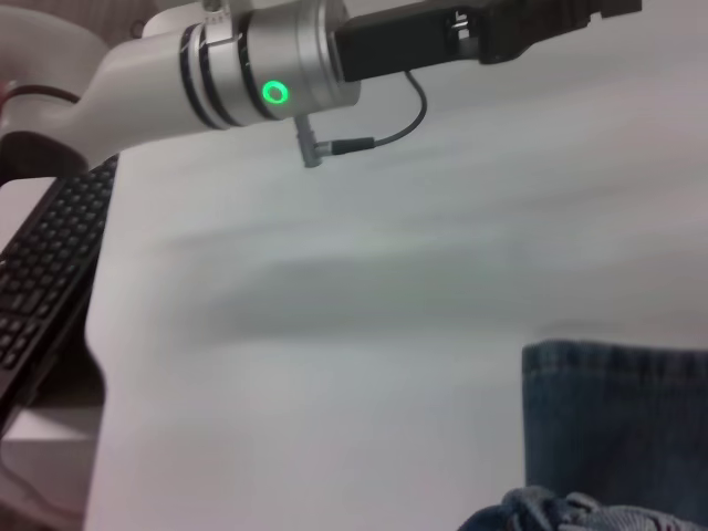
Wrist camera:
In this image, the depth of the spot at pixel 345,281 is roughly 44.8 centimeters.
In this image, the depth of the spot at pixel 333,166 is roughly 50.7 centimeters.
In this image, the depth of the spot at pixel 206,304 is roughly 46.4 centimeters.
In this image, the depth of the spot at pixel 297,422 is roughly 39.6 centimeters.
